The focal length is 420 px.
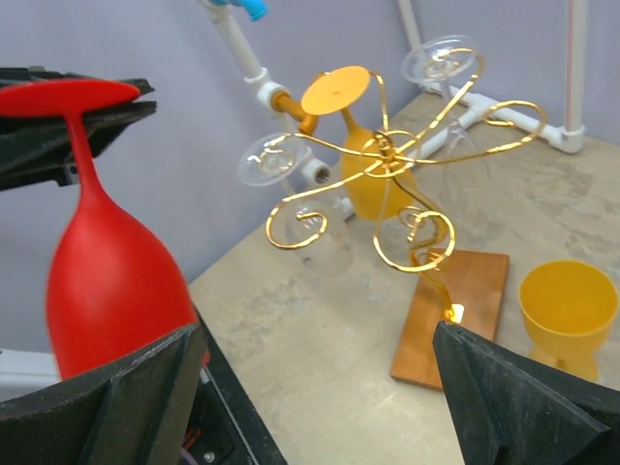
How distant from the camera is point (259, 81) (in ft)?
1.852

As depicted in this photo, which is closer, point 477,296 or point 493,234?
point 477,296

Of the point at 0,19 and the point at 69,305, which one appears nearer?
the point at 69,305

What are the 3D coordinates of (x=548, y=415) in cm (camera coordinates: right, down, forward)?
(3.8, 2.9, 6.5)

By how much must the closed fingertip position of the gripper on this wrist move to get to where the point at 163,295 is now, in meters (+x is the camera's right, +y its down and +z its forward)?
(-0.085, 0.007, 0.089)

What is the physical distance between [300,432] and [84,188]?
1.536ft

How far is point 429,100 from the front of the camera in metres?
0.917

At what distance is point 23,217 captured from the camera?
674mm

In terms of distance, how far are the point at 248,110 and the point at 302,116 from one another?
29.3cm

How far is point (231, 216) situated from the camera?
0.875 metres

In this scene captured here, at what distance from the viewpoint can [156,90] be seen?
27.23 inches

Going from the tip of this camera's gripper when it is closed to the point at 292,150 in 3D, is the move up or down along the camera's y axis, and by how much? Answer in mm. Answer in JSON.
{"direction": "up", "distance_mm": 105}

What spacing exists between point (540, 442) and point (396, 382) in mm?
530

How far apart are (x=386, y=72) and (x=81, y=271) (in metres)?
0.832

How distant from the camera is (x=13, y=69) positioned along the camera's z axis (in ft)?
0.874

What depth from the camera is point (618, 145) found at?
0.650 m

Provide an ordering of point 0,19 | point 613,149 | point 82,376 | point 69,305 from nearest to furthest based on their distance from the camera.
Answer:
point 82,376, point 69,305, point 0,19, point 613,149

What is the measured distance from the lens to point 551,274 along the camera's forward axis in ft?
1.347

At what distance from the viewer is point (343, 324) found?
65.6 cm

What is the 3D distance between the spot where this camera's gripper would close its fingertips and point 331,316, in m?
0.538

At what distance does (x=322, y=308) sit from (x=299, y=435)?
0.196 metres

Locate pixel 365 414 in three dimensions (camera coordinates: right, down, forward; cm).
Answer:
(7.5, 24.3, 55.6)

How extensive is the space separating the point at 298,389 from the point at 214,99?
507mm

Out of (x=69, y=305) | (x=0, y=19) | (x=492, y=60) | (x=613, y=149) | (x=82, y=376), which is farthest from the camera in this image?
(x=492, y=60)

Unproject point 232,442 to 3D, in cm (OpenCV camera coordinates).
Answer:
(-11.2, 30.4, 60.7)

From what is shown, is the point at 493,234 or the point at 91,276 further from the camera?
the point at 493,234

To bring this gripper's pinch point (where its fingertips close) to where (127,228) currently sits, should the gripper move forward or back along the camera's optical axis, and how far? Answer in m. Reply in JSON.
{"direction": "forward", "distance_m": 0.090}
